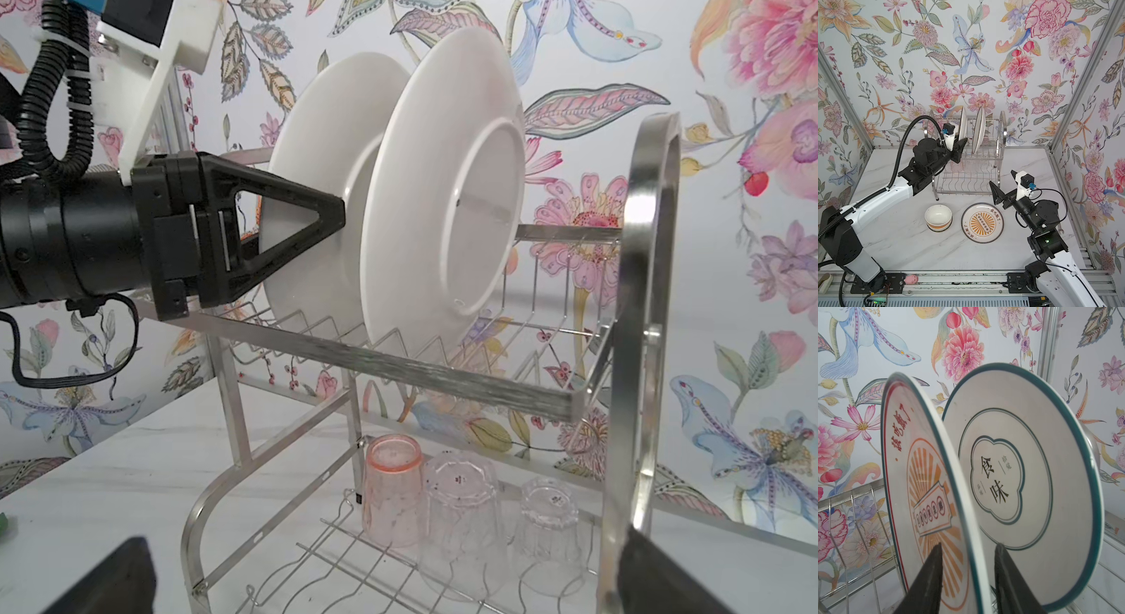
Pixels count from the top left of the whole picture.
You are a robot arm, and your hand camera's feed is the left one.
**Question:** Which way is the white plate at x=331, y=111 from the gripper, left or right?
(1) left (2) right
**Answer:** 1

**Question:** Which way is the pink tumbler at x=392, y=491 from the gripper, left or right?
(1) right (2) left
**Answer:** 1

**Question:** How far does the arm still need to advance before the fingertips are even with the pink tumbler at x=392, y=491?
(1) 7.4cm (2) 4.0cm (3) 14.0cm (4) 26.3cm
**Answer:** 4

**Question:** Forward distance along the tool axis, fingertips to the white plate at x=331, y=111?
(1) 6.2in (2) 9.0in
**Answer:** 2

